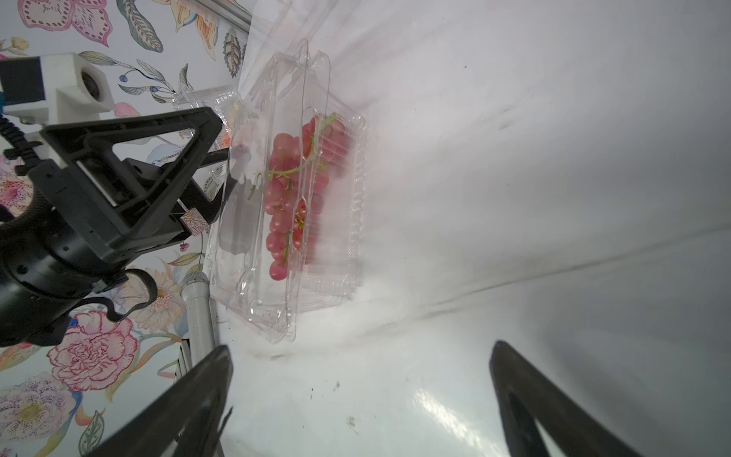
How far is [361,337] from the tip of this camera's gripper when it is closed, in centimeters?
8.6

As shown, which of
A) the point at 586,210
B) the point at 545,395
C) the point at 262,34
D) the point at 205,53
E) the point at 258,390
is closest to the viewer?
the point at 545,395

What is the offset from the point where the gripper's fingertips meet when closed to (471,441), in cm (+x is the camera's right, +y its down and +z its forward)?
(5.2, 4.4, 2.2)

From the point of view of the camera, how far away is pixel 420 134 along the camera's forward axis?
16.4 centimetres

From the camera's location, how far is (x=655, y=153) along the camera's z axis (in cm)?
8.7

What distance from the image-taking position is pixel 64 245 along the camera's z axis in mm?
155

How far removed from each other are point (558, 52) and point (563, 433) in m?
0.134

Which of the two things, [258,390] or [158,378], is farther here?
[158,378]

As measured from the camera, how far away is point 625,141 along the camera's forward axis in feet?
0.305

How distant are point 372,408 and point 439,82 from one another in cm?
19.5

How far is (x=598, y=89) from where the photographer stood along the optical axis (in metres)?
0.100

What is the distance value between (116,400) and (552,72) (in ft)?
2.821

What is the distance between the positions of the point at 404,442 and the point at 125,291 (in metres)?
0.655

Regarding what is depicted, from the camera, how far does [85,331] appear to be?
20.06 inches

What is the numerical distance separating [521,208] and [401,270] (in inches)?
2.86

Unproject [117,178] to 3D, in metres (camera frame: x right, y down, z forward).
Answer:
(-0.130, -0.021, 0.138)

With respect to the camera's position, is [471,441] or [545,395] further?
[471,441]

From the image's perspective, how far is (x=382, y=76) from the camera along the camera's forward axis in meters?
0.201

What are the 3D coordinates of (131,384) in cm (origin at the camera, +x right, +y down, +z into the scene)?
(-49.8, 34.0, 56.4)

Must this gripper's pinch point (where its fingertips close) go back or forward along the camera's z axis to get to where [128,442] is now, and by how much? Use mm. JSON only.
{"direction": "back", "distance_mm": 37}

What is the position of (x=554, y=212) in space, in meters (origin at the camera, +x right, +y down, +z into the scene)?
(0.082, -0.002, 0.106)

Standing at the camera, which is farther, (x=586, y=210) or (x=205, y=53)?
(x=205, y=53)

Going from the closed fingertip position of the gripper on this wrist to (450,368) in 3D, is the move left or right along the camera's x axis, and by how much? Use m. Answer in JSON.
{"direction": "right", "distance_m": 0.047}

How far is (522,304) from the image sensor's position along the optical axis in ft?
0.361

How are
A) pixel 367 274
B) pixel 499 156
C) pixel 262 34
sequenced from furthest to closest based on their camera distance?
pixel 262 34 → pixel 367 274 → pixel 499 156

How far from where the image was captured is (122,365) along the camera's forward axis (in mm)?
552
